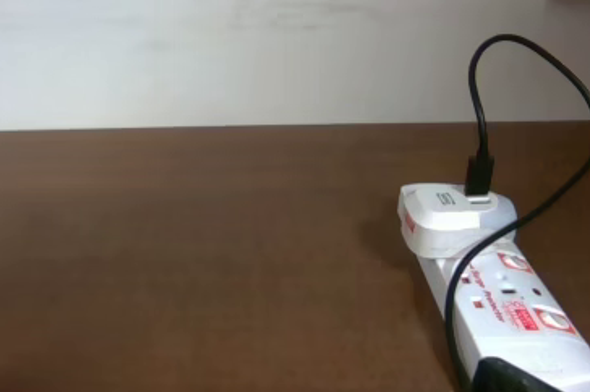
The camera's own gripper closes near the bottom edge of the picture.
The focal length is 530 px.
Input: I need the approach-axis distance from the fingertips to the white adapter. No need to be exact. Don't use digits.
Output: Sixteen centimetres
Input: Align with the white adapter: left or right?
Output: Right
